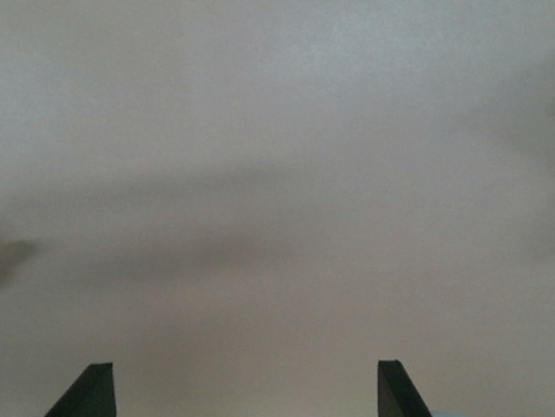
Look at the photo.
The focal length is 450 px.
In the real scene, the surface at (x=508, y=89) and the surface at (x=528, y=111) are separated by 4.1 cm, point to point.
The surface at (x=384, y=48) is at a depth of 56.7 cm.
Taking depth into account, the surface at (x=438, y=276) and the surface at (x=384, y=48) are 32.3 cm apart.
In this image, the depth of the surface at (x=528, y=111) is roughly 58.1 cm.
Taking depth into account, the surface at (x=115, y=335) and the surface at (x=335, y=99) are 47.2 cm apart.
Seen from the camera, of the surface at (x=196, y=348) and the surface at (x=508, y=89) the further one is the surface at (x=196, y=348).
